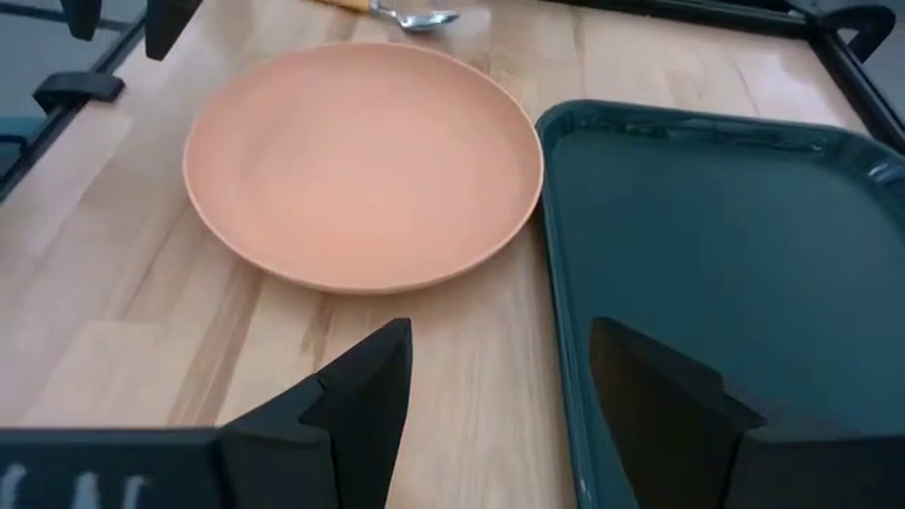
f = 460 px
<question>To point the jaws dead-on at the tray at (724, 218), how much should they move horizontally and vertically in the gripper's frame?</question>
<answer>8.0 inches to the right and 1.7 inches down</answer>
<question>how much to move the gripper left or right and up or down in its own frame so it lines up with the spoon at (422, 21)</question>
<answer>1.7 inches to the left and 4.5 inches up</answer>
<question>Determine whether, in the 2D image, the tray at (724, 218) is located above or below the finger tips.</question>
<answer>Above</answer>
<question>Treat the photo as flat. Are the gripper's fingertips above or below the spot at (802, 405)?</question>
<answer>Above</answer>
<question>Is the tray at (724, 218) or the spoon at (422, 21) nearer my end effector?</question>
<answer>The tray</answer>
